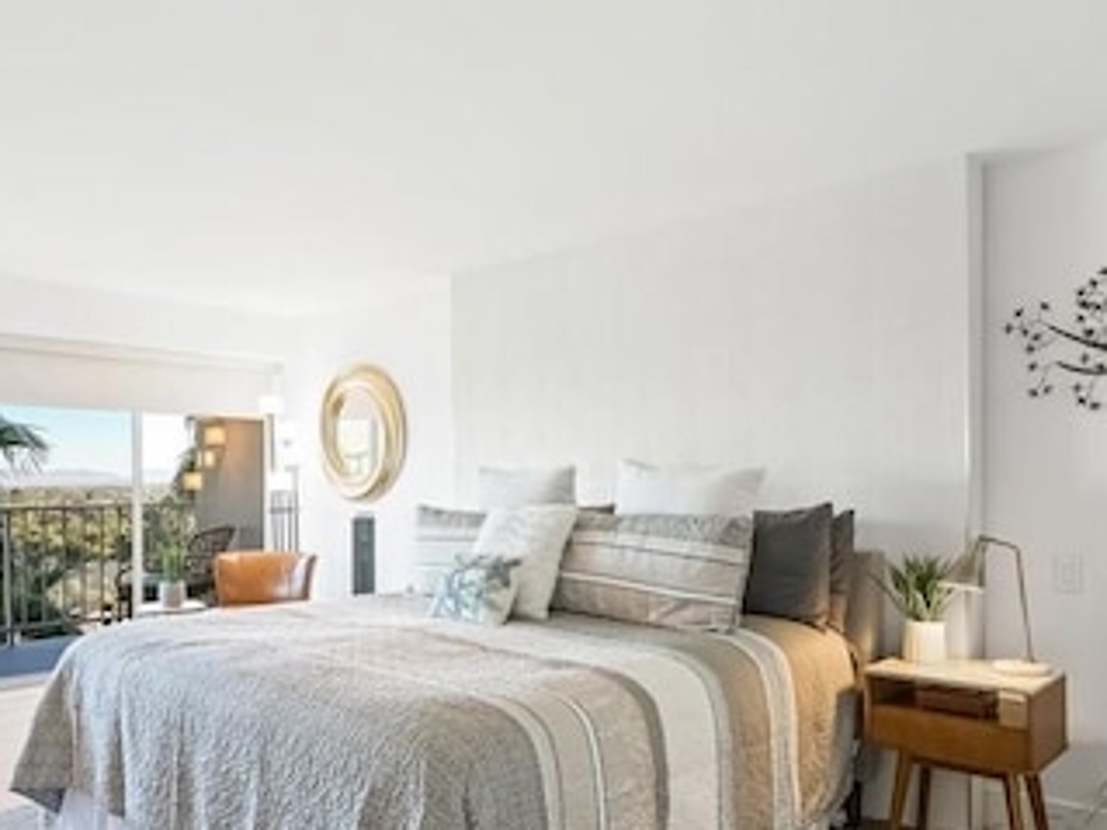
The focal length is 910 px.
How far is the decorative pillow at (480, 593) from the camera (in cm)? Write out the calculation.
Edge pixels: (434, 589), (517, 588)
True size ≈ 27.8 cm
Size in pixels = √((517 - 434)² + (589 - 588)²) = 83 px
Depth = focal length × true size / size in pixels = 910 × 27.8 / 83 = 304.8 cm
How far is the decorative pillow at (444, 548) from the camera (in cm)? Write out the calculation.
Edge pixels: (425, 504), (425, 596)
True size ≈ 36.3 cm
Size in pixels = 596 - 504 = 92 px
Depth = focal length × true size / size in pixels = 910 × 36.3 / 92 = 359.1 cm
